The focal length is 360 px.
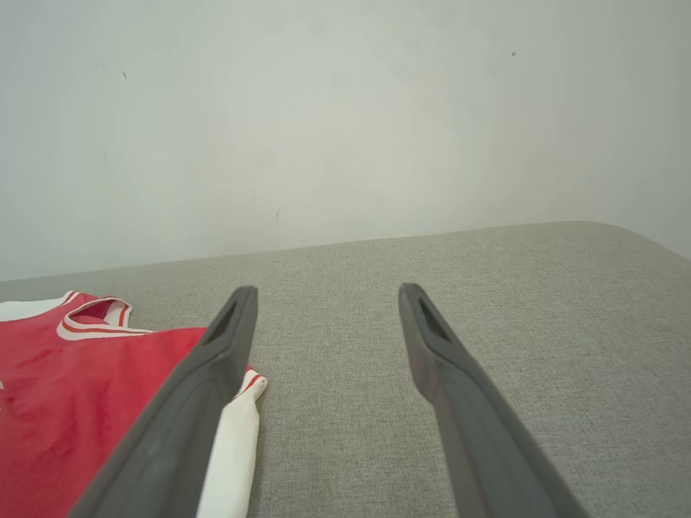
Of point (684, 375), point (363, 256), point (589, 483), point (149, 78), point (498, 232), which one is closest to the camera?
point (589, 483)

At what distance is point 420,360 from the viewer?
0.086 m

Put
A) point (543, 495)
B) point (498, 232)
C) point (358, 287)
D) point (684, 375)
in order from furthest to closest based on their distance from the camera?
point (498, 232) > point (358, 287) > point (684, 375) > point (543, 495)

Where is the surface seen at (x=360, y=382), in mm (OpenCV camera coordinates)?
(10, 83, 238)

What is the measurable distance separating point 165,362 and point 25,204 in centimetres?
61.4

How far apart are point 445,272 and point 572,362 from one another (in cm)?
14.0

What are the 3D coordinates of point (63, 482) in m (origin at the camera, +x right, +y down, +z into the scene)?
(-0.135, 0.107, 0.161)

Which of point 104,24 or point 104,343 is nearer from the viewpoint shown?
point 104,343

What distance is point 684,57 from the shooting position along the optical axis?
0.497 meters

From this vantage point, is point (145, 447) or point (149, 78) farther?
point (149, 78)

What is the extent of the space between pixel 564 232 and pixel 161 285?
48.2 centimetres

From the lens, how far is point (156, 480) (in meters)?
0.057

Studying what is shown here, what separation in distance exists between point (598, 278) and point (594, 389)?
0.150 metres

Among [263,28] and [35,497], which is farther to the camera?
[263,28]

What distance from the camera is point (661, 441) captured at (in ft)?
0.611

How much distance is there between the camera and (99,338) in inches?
9.52

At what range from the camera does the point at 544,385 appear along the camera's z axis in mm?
225

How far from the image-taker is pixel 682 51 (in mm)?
494

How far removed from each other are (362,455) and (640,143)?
0.648m

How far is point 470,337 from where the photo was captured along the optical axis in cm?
26.7

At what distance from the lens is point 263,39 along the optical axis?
19.34 inches

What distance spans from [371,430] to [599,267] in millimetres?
284

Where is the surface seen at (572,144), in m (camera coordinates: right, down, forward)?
(0.356, -0.180, 0.552)
